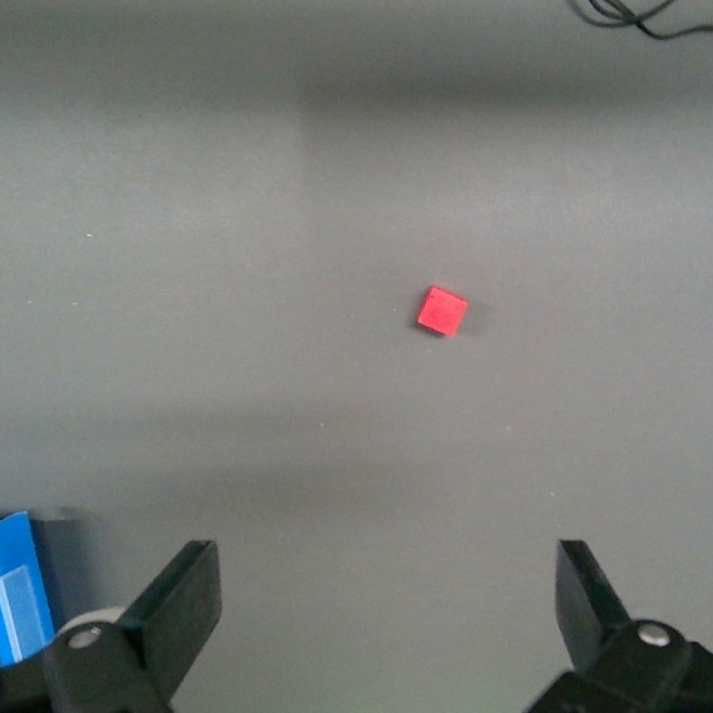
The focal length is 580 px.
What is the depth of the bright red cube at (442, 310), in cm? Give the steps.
Physical size ≈ 3.7 cm
Edges: (434, 330), (450, 293)
Apparent size = √((450 − 434)² + (330 − 293)²) = 40 px
Depth = focal length × physical size ÷ apparent size = 580 × 3.7 ÷ 40 = 53.6 cm
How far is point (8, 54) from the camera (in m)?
0.53
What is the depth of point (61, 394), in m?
0.58
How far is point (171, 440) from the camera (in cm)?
58.8
